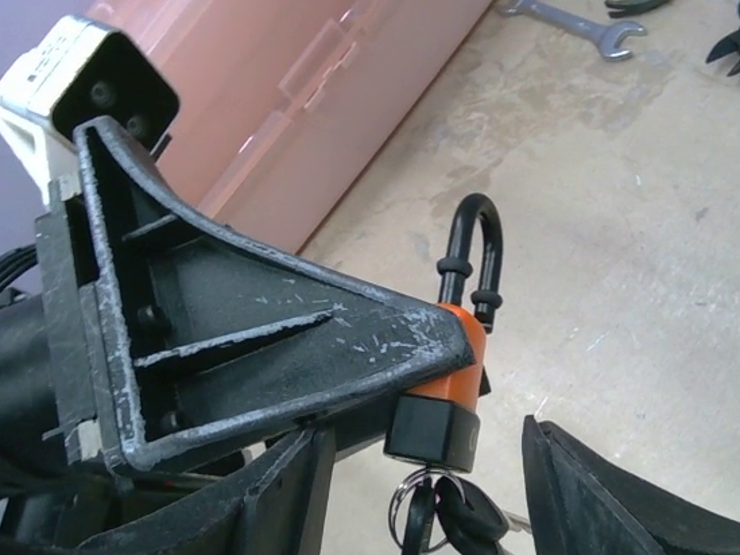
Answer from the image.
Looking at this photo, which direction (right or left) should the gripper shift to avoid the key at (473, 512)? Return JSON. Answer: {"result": "left"}
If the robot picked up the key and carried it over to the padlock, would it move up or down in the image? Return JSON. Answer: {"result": "up"}
